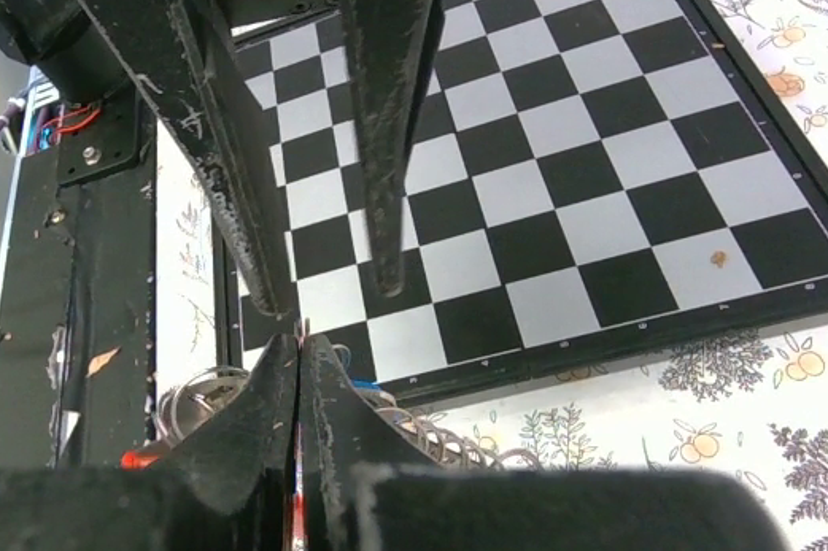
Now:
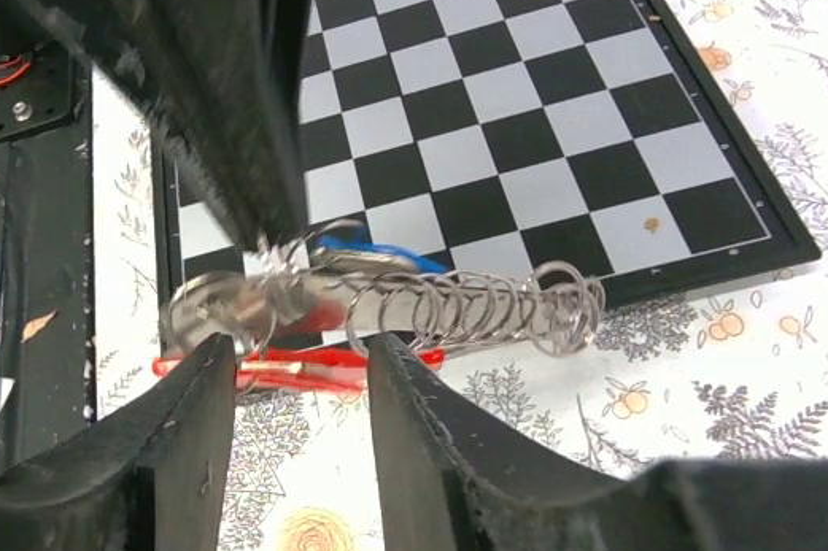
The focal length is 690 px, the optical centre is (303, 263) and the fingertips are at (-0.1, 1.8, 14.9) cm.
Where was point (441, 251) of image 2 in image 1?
[496, 288]
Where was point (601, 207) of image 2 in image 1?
[663, 241]
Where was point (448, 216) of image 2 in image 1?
[504, 252]
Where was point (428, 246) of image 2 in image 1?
[483, 283]
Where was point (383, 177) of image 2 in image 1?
[437, 213]
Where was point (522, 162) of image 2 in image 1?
[579, 196]
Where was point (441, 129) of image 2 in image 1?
[495, 164]
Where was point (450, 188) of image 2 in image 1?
[505, 223]
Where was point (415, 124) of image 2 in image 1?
[469, 160]
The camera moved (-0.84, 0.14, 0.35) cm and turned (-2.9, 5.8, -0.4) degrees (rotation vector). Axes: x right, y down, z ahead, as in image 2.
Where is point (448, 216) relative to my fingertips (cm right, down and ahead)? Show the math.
In image 1: (504, 252)
Lens distortion: small
With the camera's turn undone = (504, 252) rotated by (2.9, -5.8, 0.4) degrees = (431, 219)
Disparity in x = 431 − 448 = -17 px
Pixels from centre = 431 − 303 = 128 px
Depth = (focal length × move right − pixels from centre × move ahead) / disparity = (690 × (-0.84) − 128 × 0.35) / (-17) = (-579.6 − 44.8) / (-17) = -624.4 / (-17) = 36.7 cm
Right of the camera = (x − centre x) × depth / focal length = (448 − 303) × 36.7 / 690 = 7.7 cm
Down from the camera = (y − centre y) × depth / focal length = (216 − 263) × 36.7 / 690 = -2.5 cm
Offset = (right, down, depth) − fingertips = (7.7, -2.5, 36.7) − (-0.1, 1.8, 14.9) = (7.8, -4.3, 21.8) cm
Between the fingers? no
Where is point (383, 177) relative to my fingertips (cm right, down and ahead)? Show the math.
In image 1: (437, 213)
Lens distortion: small
With the camera's turn undone = (437, 213) rotated by (2.9, -5.8, 0.4) degrees = (367, 179)
Disparity in x = 367 − 383 = -16 px
Pixels from centre = 367 − 303 = 64 px
Depth = (focal length × move right − pixels from centre × move ahead) / disparity = (690 × (-0.84) − 64 × 0.35) / (-16) = (-579.6 − 22.4) / (-16) = -602 / (-16) = 37.6 cm
Right of the camera = (x − centre x) × depth / focal length = (383 − 303) × 37.6 / 690 = 4.4 cm
Down from the camera = (y − centre y) × depth / focal length = (177 − 263) × 37.6 / 690 = -4.7 cm
Offset = (right, down, depth) − fingertips = (4.4, -4.7, 37.6) − (-0.1, 1.8, 14.9) = (4.5, -6.5, 22.7) cm
Between the fingers? no
